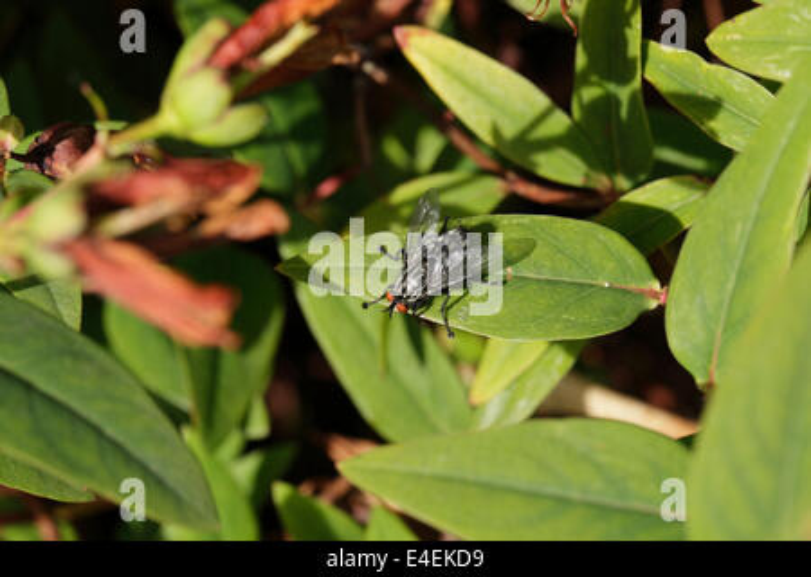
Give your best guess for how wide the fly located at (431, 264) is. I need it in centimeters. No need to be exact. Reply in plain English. For the fly located at (431, 264), the width is 1 cm.
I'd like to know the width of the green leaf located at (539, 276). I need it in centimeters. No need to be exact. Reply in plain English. To grasp the green leaf located at (539, 276), the gripper must open about 1 cm.
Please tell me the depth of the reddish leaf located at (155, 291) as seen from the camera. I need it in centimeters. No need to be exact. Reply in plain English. The depth of the reddish leaf located at (155, 291) is 9 cm.
